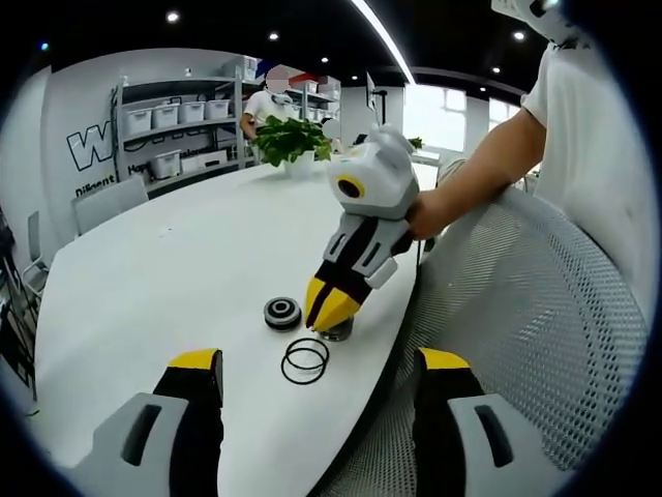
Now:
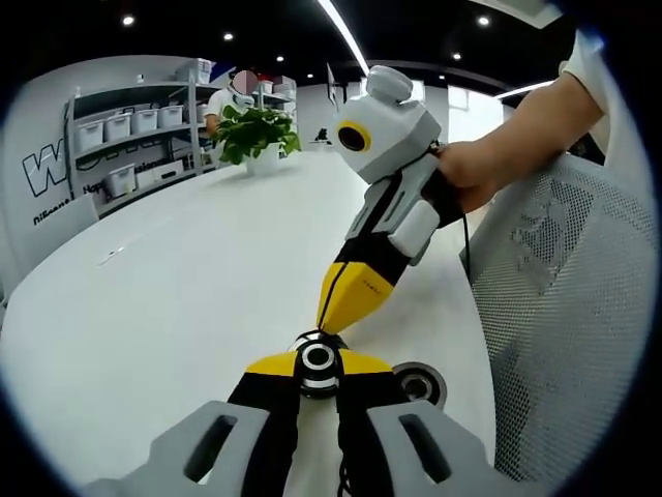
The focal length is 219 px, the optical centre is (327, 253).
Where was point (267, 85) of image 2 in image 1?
[311, 85]
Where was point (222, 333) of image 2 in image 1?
[251, 282]
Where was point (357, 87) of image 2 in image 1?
[400, 94]
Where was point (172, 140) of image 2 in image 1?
[217, 130]
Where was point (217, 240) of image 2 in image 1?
[255, 229]
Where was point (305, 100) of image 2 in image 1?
[349, 102]
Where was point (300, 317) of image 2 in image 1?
[295, 279]
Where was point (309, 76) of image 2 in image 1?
[354, 77]
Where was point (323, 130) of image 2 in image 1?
[361, 136]
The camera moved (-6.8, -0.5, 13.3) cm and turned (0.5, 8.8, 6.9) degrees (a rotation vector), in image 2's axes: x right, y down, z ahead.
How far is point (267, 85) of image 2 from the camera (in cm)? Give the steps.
Match in image 1: (311, 85)
Lens distortion: too large to triangulate
Depth by eye ≈ 295.5 cm
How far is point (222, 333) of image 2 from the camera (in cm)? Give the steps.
Match in image 1: (251, 282)
Lens distortion: too large to triangulate
Depth by eye ≈ 16.0 cm
